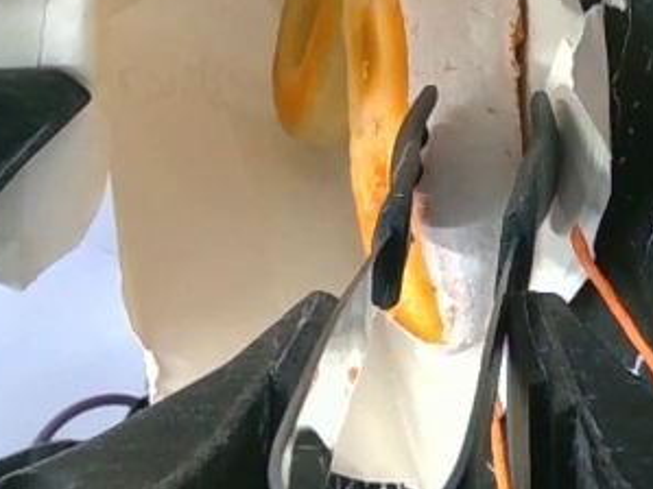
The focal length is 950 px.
Please tell me whether the spot at pixel (153, 147) or the spot at pixel (621, 147) is farther from the camera.
A) the spot at pixel (621, 147)
B) the spot at pixel (153, 147)
B
the camera and the spot at pixel (575, 258) less than 20 inches apart?
A) Yes
B) No
A
Is the spot at pixel (25, 278) less than 7 inches out from the lens?
A) No
B) Yes
A
What distance is the spot at pixel (278, 378) from the camera at?
A) 13 inches
B) 9 inches
C) 6 inches
D) 4 inches
D
How far is the spot at pixel (278, 378) away from the spot at pixel (153, 147)?
A) 5 inches
B) 10 inches
B
please estimate depth for the spot at pixel (555, 466)
A) 4 inches
B) 18 inches
C) 8 inches
D) 2 inches
A
distance from camera to the spot at pixel (260, 186)?
A) 7 inches
B) 15 inches
C) 10 inches
D) 4 inches
B
Please determine how far apart the spot at pixel (555, 466) and the spot at pixel (260, 186) are.
A) 12 inches
B) 4 inches
C) 8 inches
D) 6 inches
A
